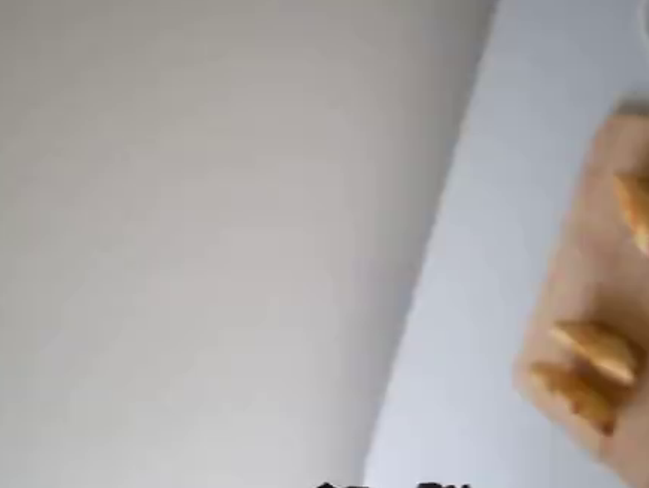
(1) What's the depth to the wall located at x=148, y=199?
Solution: approximately 46.6 centimeters
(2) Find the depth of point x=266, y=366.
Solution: approximately 54.9 centimeters
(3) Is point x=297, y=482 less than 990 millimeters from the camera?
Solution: yes
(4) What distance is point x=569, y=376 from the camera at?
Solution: approximately 37.0 centimeters
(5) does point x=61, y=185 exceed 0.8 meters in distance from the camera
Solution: no
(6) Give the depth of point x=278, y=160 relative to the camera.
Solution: approximately 50.7 centimeters
